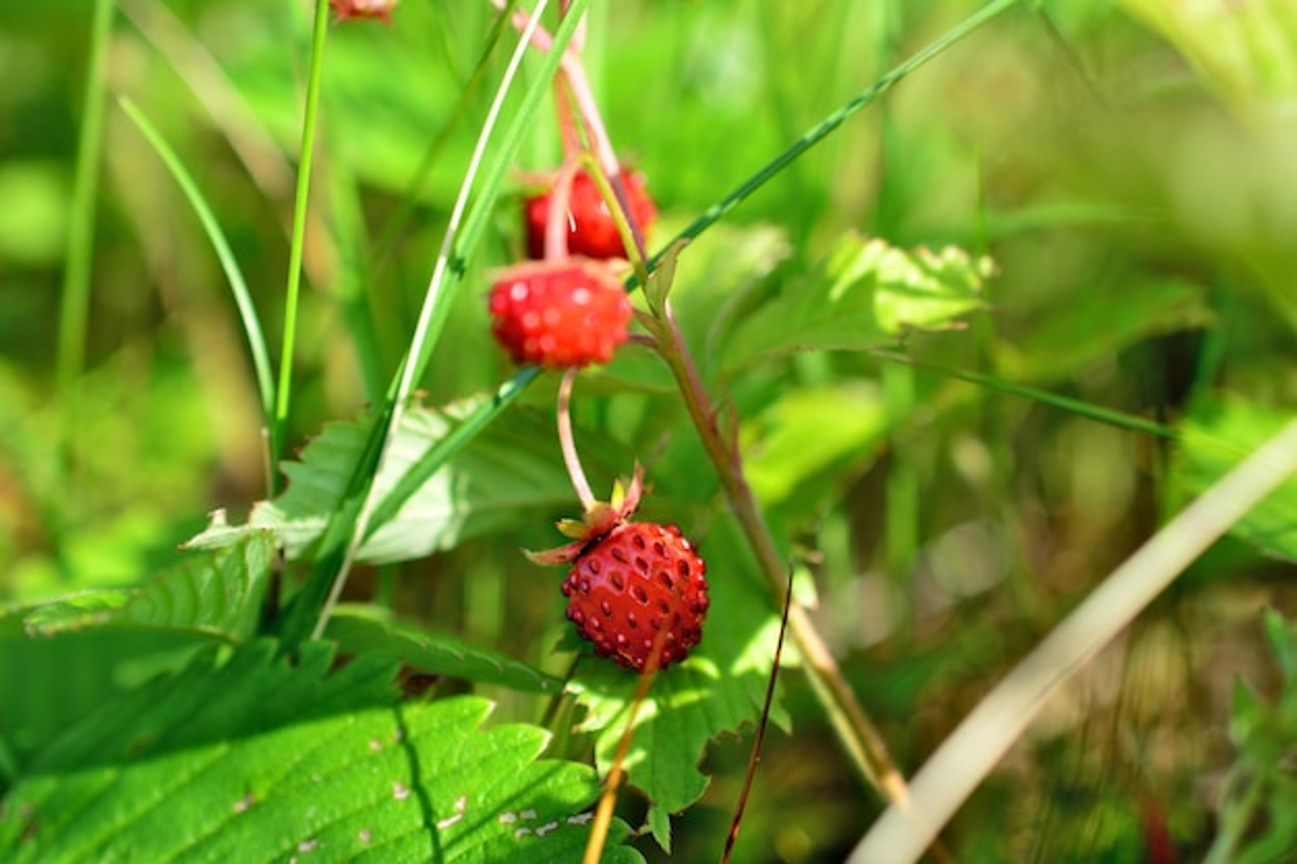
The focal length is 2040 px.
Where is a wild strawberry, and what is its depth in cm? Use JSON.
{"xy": [630, 583], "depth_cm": 14.9}
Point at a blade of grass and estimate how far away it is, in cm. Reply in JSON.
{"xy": [220, 251], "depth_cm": 17.2}
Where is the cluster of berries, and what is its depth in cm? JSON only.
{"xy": [568, 334], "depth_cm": 14.2}
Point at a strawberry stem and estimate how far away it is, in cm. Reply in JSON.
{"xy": [775, 568], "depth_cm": 16.1}
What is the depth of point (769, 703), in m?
0.154
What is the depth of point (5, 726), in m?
0.193
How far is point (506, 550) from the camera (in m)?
0.215
